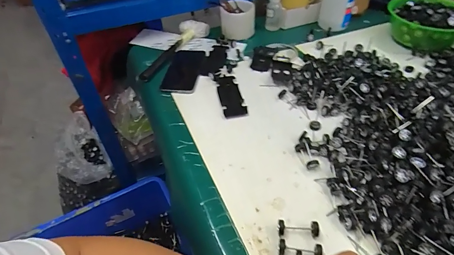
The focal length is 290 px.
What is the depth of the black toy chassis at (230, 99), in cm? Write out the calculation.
Opposite edges: (225, 76), (237, 117)
True size ≈ 8.7 cm
Size in the image = √((237 − 225)² + (117 − 76)²) = 43 px
Distance from the camera = focal length × true size / size in the image = 290 × 8.7 / 43 = 58.7 cm
